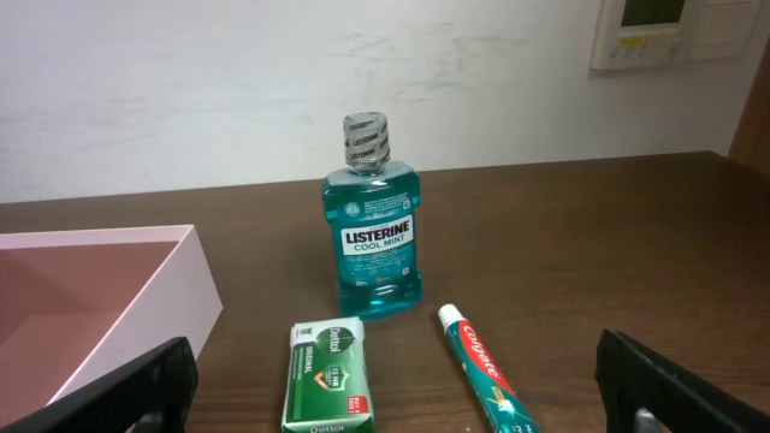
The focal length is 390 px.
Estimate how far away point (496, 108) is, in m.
0.594
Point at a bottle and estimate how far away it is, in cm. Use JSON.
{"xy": [369, 191], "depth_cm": 28.6}
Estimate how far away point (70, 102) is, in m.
0.561
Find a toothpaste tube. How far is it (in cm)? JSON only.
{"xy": [501, 415], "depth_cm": 24.6}
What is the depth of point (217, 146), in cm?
60.5
